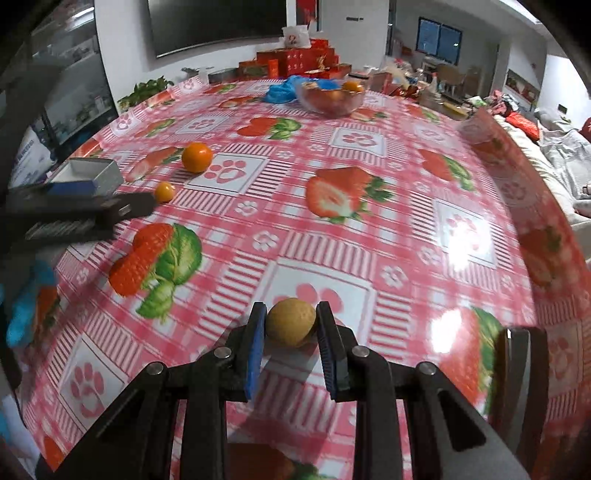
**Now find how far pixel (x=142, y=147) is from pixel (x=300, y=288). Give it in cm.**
About 35.7 centimeters.

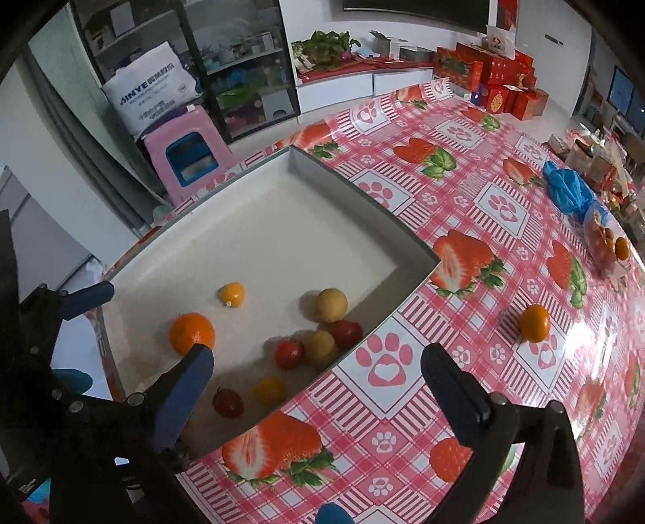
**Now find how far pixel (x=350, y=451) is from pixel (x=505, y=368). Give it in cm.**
About 15.3 centimeters.

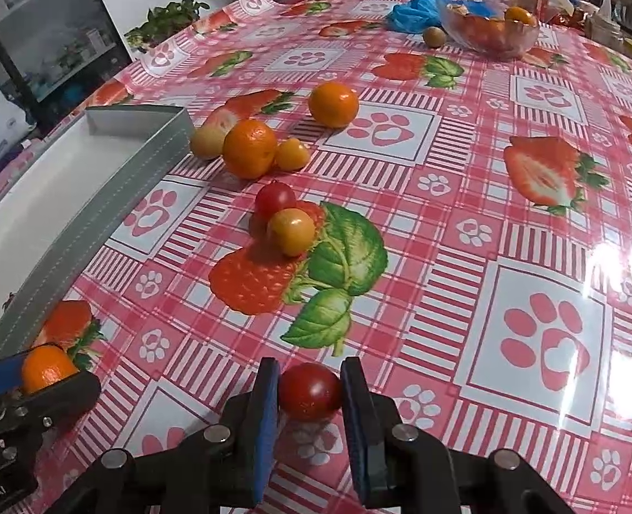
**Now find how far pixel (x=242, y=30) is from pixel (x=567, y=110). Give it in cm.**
About 49.4 centimeters.

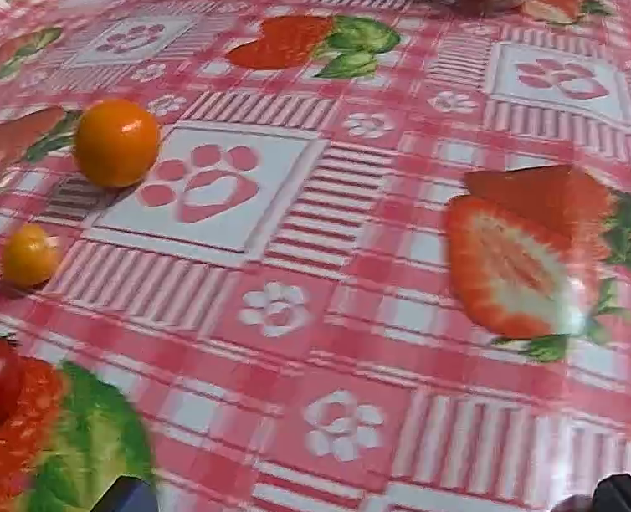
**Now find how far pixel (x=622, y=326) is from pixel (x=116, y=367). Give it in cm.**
About 14.7 centimeters.

